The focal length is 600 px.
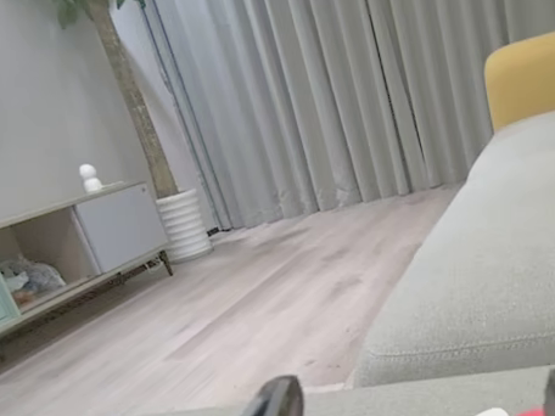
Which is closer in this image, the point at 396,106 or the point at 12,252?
the point at 12,252

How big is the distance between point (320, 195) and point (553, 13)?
66.85 inches

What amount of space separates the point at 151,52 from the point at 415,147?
66.78 inches

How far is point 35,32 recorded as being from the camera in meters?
3.41

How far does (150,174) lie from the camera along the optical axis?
3709 millimetres

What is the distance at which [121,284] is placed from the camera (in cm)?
340.2

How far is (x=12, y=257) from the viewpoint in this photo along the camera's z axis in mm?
2877

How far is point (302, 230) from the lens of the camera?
3472 mm

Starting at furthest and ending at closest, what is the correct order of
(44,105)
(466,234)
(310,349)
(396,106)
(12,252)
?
1. (396,106)
2. (44,105)
3. (12,252)
4. (310,349)
5. (466,234)

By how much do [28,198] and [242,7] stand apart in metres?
1.67

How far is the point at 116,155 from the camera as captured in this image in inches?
143.80

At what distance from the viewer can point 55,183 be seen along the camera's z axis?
3259mm

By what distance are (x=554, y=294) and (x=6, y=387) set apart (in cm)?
207.0

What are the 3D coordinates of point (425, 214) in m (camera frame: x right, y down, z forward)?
(0.710, 0.020, 2.921)

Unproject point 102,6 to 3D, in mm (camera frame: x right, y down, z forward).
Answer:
(-837, -975, 3564)

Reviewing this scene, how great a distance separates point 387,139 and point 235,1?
115.7cm

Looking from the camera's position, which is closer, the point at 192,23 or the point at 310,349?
the point at 310,349

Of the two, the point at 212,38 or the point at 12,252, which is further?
the point at 212,38

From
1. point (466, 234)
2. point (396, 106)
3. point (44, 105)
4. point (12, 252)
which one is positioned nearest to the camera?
point (466, 234)

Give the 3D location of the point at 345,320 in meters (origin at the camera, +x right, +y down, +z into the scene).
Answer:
(0.193, 0.326, 1.767)

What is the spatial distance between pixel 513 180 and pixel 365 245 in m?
1.53

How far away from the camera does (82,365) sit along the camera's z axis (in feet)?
7.05

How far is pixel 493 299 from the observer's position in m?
0.60
